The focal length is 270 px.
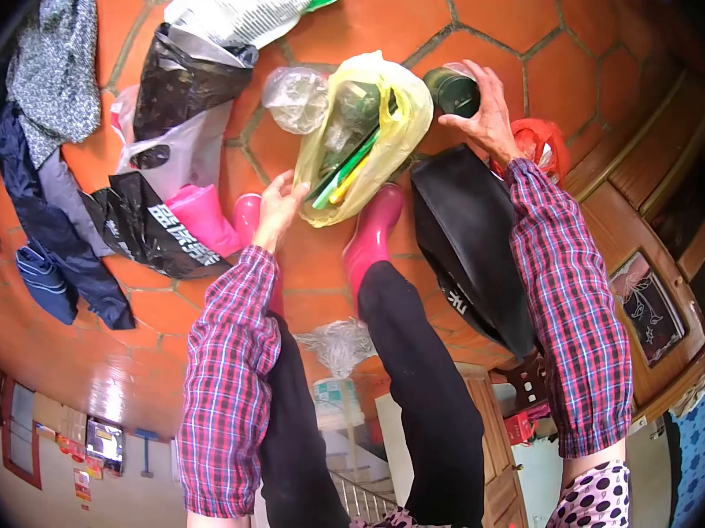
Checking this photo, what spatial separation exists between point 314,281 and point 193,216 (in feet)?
1.22

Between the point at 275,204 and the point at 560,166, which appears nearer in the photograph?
the point at 275,204

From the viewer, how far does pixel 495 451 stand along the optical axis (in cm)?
114.7

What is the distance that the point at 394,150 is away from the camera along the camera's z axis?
32.7 centimetres

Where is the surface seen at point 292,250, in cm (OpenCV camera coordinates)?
(-13.5, -3.2, 60.5)

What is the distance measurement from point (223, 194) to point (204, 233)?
3.69 inches

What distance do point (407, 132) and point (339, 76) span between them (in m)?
0.11

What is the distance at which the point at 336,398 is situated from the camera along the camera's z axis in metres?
1.19

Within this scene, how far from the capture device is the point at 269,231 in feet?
1.12

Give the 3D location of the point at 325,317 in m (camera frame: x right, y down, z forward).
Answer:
(-0.085, 0.165, 0.834)

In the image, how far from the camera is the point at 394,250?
0.67 metres

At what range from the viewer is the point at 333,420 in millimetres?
1181

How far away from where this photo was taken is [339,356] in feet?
2.95

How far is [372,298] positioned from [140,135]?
1.617 ft

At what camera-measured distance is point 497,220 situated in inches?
15.73

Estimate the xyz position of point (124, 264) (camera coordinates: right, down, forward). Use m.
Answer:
(-0.579, -0.004, 0.512)

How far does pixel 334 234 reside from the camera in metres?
0.59

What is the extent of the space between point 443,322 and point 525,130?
2.684 ft

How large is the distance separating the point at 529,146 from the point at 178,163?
62.5 cm
